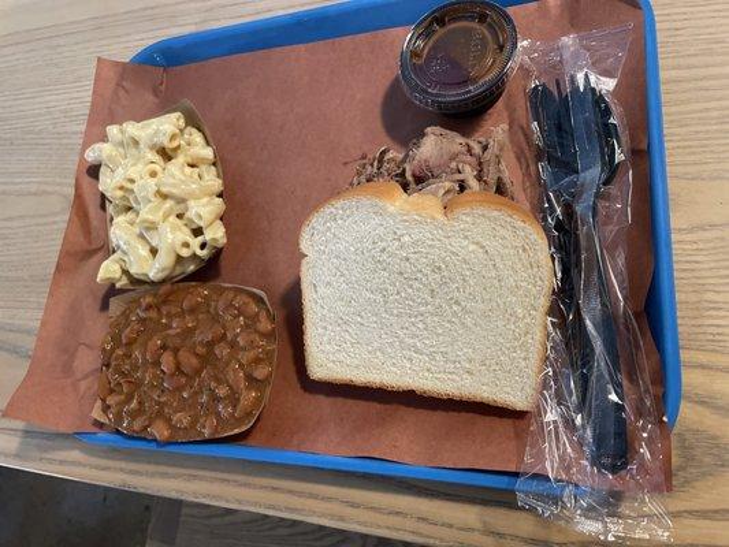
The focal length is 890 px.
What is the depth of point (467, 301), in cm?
40.0
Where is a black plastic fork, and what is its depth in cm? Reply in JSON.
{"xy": [581, 250], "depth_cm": 38.6}
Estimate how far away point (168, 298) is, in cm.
44.0
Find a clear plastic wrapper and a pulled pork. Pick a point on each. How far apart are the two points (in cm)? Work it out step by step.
Clear plastic wrapper: pixel (591, 307), depth ≈ 37.9 cm
Pulled pork: pixel (442, 164), depth ≈ 41.4 cm
Difference in the image plane ≈ 8.9 cm
Depth difference = 41.4 - 37.9 = 3.5 cm
Distance = sqrt(difference in the image plane^2 + depth difference^2) = sqrt(8.9^2 + 3.5^2) = 9.6 cm
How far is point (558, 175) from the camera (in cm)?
40.3
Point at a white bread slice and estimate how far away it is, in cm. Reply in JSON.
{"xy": [426, 294], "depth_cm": 40.5}
